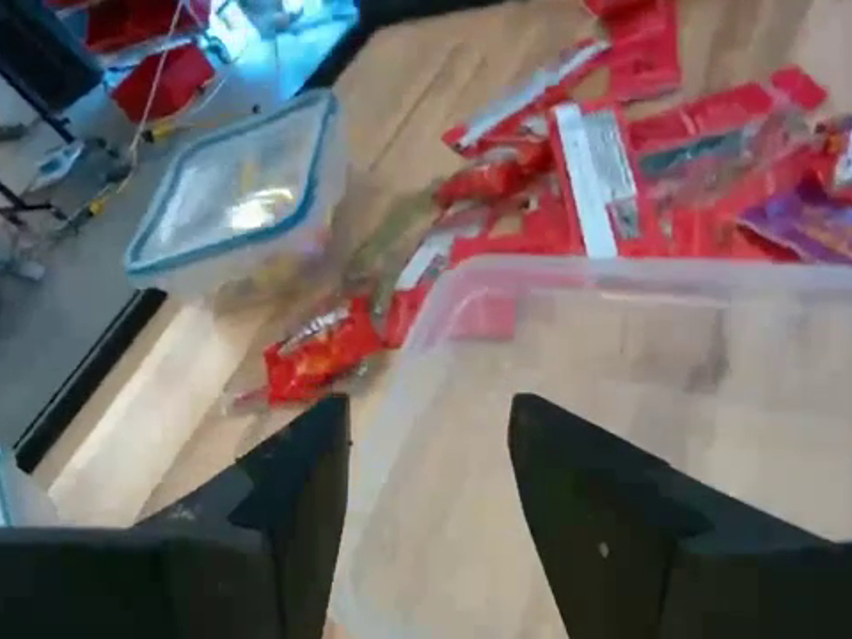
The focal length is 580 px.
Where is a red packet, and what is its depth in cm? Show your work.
Position in the image: (496, 126)
Endpoints: (464, 155), (599, 63)
Size in the image = sqrt((599 - 464)^2 + (155 - 63)^2) = 163 px
Actual size: about 13.2 cm
Depth = focal length * actual size / size in the image = 580 * 13.2 / 163 = 47.0 cm
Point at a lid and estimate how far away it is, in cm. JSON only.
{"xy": [721, 357], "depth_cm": 27.9}
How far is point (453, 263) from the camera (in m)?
0.397
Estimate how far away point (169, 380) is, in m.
0.460
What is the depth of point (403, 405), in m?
0.346
